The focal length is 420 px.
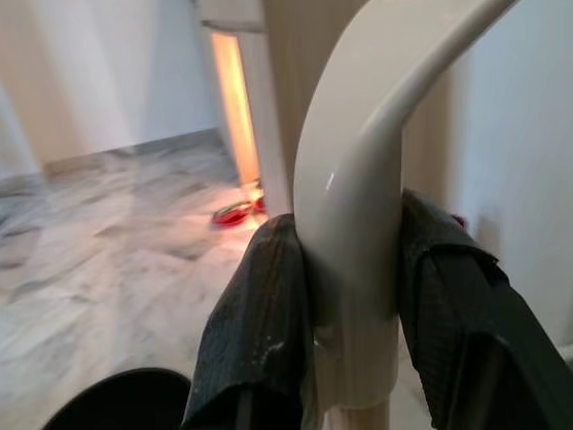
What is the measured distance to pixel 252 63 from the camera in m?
1.029

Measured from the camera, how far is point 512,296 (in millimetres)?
63

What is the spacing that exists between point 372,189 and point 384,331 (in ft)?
0.119

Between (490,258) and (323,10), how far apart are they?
88.3 centimetres

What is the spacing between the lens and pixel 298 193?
0.079m

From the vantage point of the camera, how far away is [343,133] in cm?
6.8

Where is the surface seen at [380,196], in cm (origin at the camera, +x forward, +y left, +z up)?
(7.0, -1.6, 0.3)

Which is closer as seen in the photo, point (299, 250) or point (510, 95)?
point (299, 250)

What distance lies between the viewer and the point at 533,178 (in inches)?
31.55

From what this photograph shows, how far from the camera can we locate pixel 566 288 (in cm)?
79.1

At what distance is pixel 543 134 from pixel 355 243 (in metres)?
0.852

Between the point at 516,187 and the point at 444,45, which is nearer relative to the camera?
the point at 444,45

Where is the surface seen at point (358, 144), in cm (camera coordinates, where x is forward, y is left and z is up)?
(6.6, -1.2, 1.1)

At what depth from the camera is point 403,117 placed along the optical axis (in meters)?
0.064

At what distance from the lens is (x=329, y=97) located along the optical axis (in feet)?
0.233

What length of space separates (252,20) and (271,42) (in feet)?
0.369

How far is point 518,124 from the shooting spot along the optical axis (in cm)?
80.2

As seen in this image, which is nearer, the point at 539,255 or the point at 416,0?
the point at 416,0

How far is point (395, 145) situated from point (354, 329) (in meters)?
0.037

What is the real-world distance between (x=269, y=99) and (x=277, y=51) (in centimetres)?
11.5

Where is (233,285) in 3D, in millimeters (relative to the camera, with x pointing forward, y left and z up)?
(75, 10, -13)
